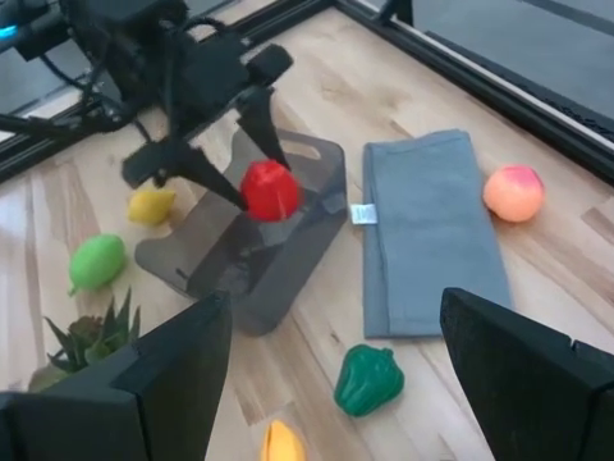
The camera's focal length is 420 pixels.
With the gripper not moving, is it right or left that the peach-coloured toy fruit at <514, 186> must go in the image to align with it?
Left.
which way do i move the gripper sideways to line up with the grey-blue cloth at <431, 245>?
Right.
